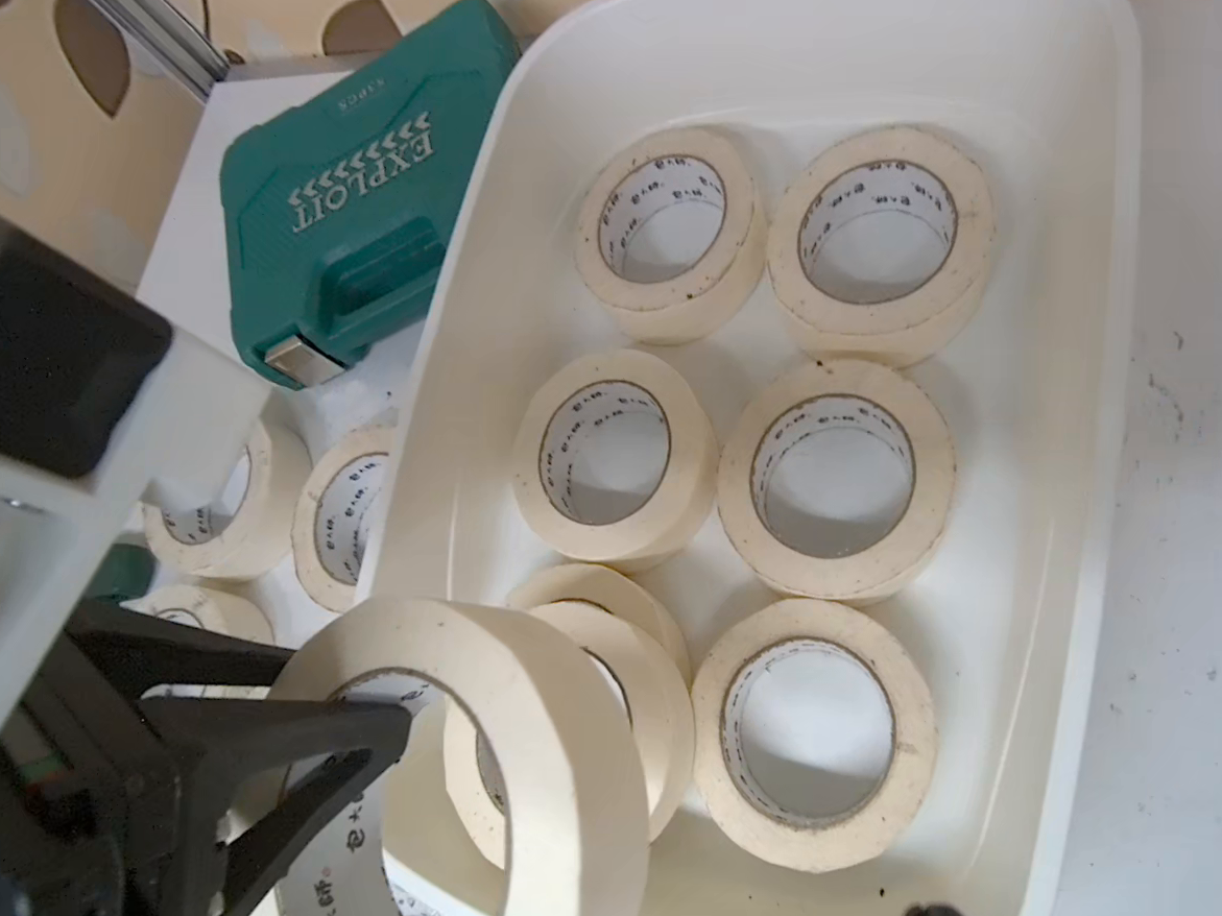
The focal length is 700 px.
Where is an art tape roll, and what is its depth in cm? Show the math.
Position in the image: (886, 172)
Endpoints: (867, 358), (893, 128)
Size in the image = sqrt((893 - 867)**2 + (358 - 128)**2) = 231 px
True size ~ 12.0 cm
Distance = focal length * true size / size in the image = 700 * 12.0 / 231 = 36.4 cm
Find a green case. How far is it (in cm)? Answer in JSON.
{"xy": [343, 181], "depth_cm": 48.9}
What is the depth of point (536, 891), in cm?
15.6
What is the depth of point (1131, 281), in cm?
27.3
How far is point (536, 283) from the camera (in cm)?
44.2
